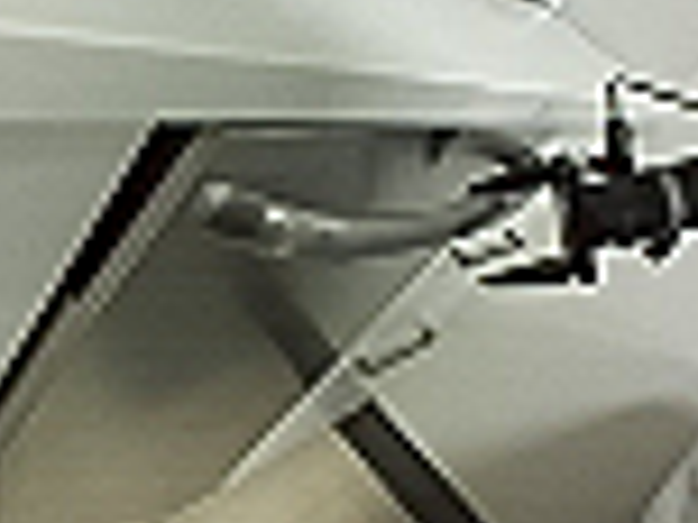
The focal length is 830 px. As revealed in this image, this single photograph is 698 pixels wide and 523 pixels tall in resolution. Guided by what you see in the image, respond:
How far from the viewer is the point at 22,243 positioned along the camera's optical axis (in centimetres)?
40.4

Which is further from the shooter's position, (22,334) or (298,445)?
(298,445)

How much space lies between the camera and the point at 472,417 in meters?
1.566

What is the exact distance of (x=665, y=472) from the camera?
144.2 centimetres

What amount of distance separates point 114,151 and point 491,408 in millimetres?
1242

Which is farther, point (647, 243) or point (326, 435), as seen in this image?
point (326, 435)

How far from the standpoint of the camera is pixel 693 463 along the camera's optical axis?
118.1cm

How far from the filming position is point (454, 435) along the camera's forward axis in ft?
5.209

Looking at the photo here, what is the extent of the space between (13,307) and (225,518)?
989 millimetres

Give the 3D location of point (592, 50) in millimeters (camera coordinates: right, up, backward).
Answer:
(361, 317, -1259)

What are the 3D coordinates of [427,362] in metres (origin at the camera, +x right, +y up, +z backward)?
(0.142, -0.187, -1.585)

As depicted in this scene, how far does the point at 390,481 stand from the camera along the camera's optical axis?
65.16 inches

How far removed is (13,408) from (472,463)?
1.182 metres

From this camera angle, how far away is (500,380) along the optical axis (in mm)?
1532

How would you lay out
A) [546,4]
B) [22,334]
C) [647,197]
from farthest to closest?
[546,4] > [647,197] > [22,334]

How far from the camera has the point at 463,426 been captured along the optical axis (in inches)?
62.01

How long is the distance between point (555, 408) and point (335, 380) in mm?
459

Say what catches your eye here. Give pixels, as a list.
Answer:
- dishwasher (133,399)
- bar handle (316,224)
